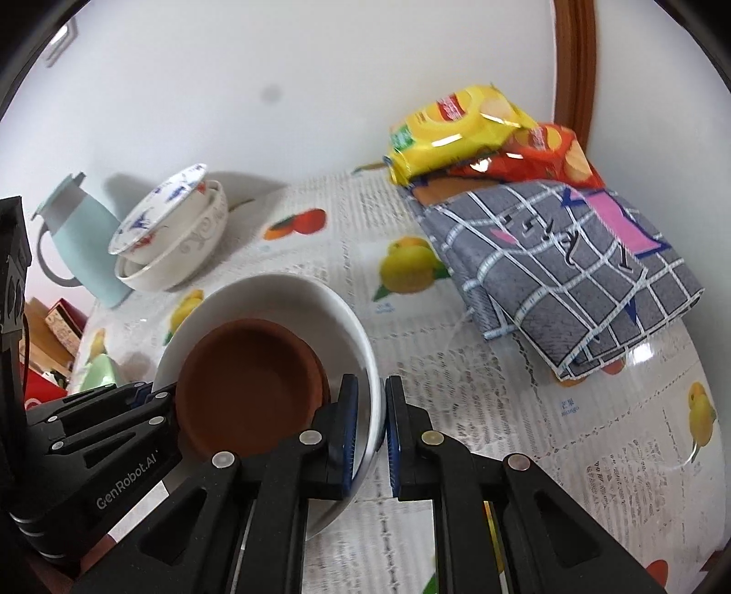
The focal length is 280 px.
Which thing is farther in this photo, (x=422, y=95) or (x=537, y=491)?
(x=422, y=95)

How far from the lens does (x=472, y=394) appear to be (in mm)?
185

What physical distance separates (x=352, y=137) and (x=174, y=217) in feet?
0.907

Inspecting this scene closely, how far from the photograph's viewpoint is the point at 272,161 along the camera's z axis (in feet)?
1.225

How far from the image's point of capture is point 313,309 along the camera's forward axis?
0.131m

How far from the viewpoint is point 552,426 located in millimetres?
157

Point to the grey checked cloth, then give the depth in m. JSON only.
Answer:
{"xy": [571, 274], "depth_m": 0.186}

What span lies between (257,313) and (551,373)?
0.664 ft

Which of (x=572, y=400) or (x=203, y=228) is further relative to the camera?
(x=203, y=228)

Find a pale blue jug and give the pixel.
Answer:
(78, 229)

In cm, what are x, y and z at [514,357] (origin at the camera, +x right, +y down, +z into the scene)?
(10.7, 3.4, 19.0)

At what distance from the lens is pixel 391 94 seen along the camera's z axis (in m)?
0.320

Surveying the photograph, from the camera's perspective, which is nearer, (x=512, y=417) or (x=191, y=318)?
(x=191, y=318)

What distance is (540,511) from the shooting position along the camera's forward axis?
4.9 cm

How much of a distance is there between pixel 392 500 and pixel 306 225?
299 mm

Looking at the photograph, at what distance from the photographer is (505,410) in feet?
0.568

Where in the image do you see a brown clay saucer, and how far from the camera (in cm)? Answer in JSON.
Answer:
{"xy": [247, 389], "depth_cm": 12.2}

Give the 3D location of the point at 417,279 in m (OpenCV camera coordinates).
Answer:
(0.042, -0.028, 0.250)

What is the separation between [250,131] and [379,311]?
1.100ft

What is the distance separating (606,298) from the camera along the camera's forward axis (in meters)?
0.166
